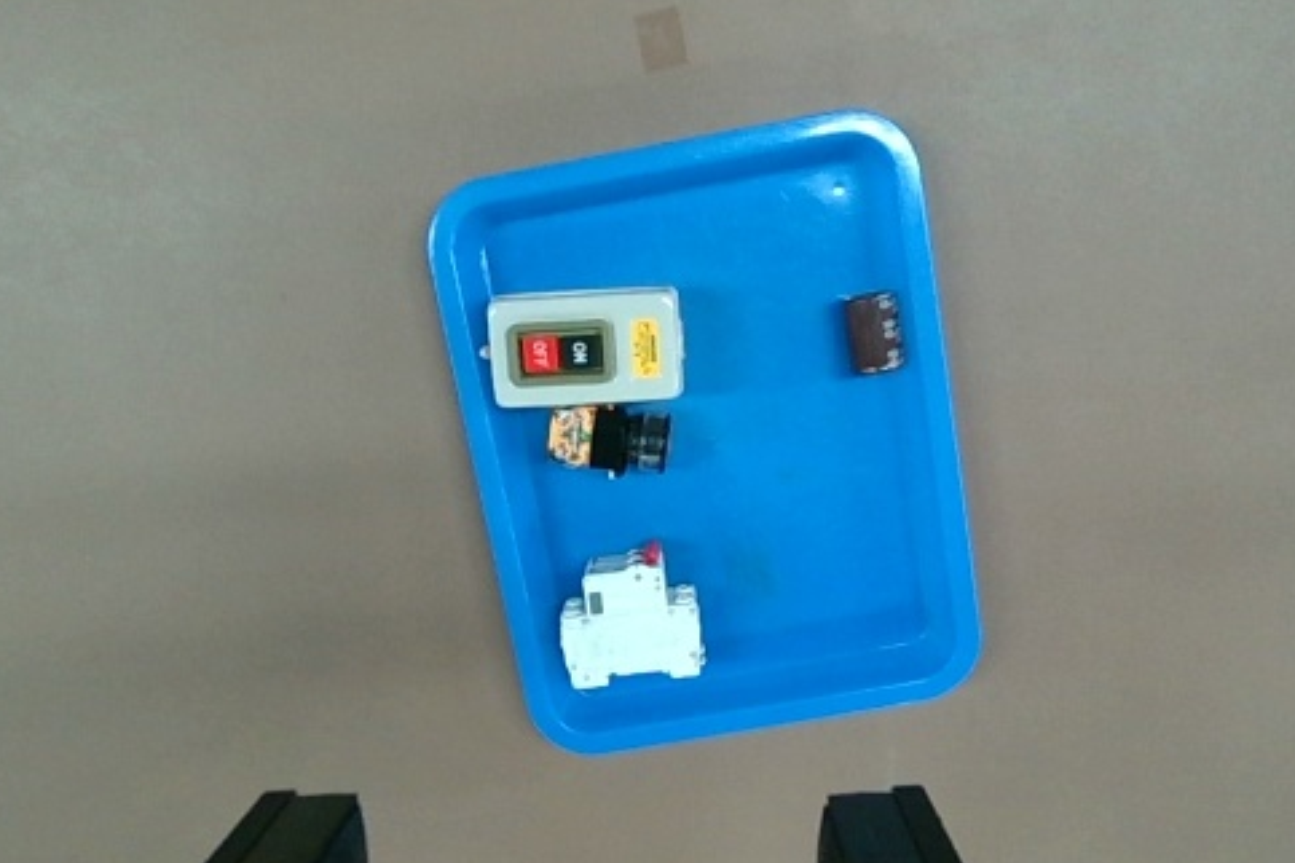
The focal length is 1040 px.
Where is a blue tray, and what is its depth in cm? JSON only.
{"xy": [808, 507], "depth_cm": 60.8}
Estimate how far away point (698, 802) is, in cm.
64.6
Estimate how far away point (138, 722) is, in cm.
63.9
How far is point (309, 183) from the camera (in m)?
0.574
